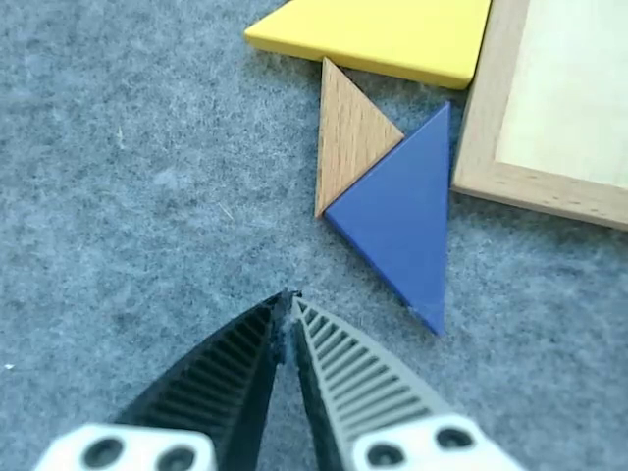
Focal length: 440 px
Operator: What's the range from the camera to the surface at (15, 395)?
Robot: 13.9 cm
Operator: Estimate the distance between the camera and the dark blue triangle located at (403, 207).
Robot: 12.4 cm
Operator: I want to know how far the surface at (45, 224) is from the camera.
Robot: 14.3 cm
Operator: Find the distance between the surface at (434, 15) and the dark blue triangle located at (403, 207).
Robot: 5.6 cm
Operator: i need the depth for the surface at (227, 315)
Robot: 13.5 cm
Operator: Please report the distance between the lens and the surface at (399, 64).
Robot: 12.8 cm
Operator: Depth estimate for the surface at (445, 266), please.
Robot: 13.0 cm
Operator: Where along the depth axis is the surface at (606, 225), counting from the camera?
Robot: 12.2 cm
